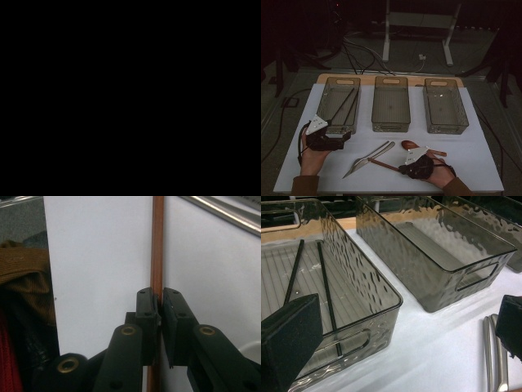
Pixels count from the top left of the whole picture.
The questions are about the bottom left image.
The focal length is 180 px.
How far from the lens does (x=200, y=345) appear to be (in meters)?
0.06

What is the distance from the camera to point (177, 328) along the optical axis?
0.239 feet

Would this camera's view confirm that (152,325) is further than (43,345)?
No

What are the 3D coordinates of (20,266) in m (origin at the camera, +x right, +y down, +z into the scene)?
(-0.110, -0.028, 0.183)

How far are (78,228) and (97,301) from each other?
0.07m

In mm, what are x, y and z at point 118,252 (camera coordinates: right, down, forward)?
(-9, -32, 140)

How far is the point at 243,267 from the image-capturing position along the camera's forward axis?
12.4 cm

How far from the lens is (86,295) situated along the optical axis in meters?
0.13

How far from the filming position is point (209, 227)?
0.457ft

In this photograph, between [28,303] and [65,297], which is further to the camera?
[28,303]

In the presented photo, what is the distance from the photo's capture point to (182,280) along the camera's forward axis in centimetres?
12.6

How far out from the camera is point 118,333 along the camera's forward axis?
0.07 m

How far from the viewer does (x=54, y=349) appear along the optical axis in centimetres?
19.5

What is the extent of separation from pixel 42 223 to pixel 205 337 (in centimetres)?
129.8

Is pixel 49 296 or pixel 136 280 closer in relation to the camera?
pixel 136 280

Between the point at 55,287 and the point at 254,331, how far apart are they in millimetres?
140

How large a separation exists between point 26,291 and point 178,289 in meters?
0.17
